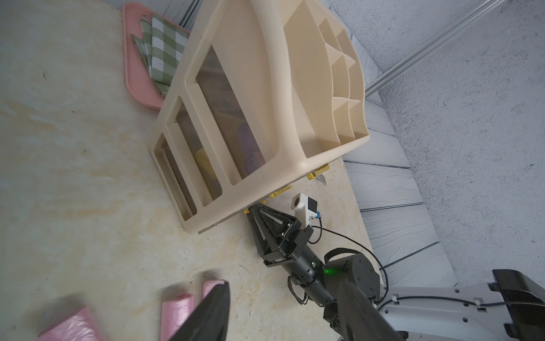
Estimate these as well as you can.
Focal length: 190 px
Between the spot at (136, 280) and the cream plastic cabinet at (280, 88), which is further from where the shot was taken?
spot at (136, 280)
